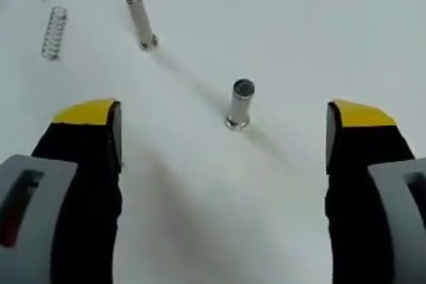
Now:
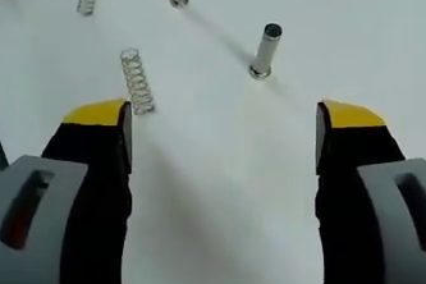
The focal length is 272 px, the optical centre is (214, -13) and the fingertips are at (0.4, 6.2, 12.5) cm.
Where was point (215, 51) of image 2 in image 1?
[188, 99]
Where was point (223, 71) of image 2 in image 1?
[197, 119]
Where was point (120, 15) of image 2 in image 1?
[87, 59]
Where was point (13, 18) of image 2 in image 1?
out of view
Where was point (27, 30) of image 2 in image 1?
out of view
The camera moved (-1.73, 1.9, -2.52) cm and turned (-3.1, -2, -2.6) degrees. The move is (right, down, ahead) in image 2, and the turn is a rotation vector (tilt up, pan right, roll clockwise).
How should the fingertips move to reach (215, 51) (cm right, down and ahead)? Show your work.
Same point in image 1: (188, 99)
Lens distortion: too large to triangulate
Depth by eye ≈ 21.4 cm
Right of the camera ≈ 0.1 cm
Down from the camera ≈ 5.2 cm
From the fingertips = (right, down, depth) − fingertips = (0.1, 5.2, 21.4) − (0.4, 6.2, 12.5) = (-0.3, -1.0, 8.9) cm
Would closing now pinch that exact spot? no
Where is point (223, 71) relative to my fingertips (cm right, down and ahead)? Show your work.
Same point in image 1: (197, 119)
Lens distortion: too large to triangulate
Depth by eye ≈ 20.3 cm
Right of the camera ≈ 0.6 cm
Down from the camera ≈ 6.5 cm
From the fingertips = (right, down, depth) − fingertips = (0.6, 6.5, 20.3) − (0.4, 6.2, 12.5) = (0.2, 0.3, 7.8) cm
Would closing now pinch that exact spot? no
